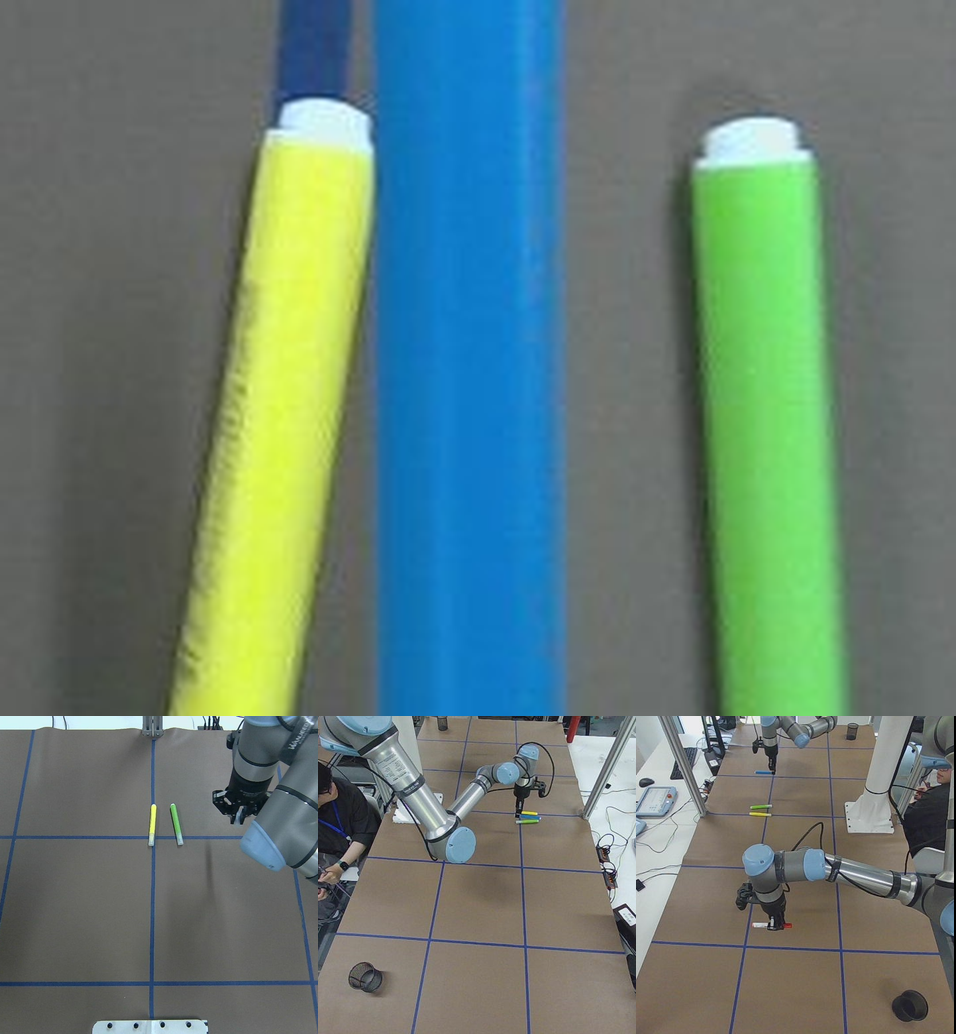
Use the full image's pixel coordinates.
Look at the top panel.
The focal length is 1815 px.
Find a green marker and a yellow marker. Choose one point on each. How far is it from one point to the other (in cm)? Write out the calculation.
Green marker: at (776, 575), depth ≈ 25.4 cm
Yellow marker: at (245, 591), depth ≈ 24.0 cm
Offset in the image plane ≈ 7.4 cm
Depth offset = 25.4 − 24.0 = 1.4 cm
Total distance = √(offset in the image plane² + depth offset²) = √(7.4² + 1.4²) = 7.5 cm
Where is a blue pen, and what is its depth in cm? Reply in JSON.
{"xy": [469, 414], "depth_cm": 13.4}
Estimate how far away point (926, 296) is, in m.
0.265
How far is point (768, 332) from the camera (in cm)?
25.3
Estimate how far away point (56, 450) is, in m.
0.269
